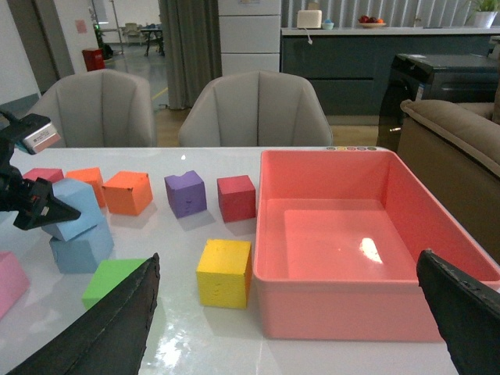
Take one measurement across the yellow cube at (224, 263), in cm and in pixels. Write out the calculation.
Real size ≈ 8.7 cm
Endpoints: (221, 307), (227, 239)
Size in pixels = √((227 − 221)² + (307 − 239)²) = 68 px
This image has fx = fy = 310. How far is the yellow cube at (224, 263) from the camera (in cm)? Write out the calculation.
Depth = focal length × real size ÷ size in pixels = 310 × 8.7 ÷ 68 = 39.7 cm
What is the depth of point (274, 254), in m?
0.492
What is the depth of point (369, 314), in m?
0.328
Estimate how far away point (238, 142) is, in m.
1.071
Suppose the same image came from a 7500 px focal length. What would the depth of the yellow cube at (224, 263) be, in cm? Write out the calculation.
Depth = focal length × real size ÷ size in pixels = 7500 × 8.7 ÷ 68 = 959.6 cm
